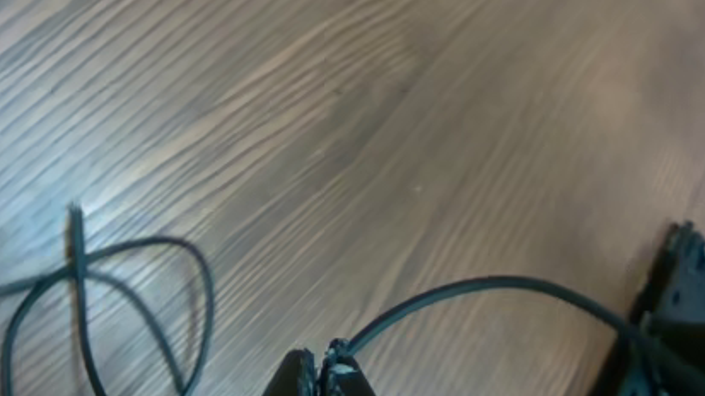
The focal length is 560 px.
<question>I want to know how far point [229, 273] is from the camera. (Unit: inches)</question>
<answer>I'd say 13.3 in.</answer>
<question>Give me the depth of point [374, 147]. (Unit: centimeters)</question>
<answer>It's roughly 40.9 cm from the lens.</answer>
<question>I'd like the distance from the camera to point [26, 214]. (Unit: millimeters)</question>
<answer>287 mm or so.</answer>
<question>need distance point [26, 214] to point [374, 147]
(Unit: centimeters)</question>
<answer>Close to 23.0 cm.</answer>
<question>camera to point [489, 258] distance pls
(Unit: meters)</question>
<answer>Around 0.444 m.</answer>
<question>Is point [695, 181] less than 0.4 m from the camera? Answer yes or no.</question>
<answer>no</answer>
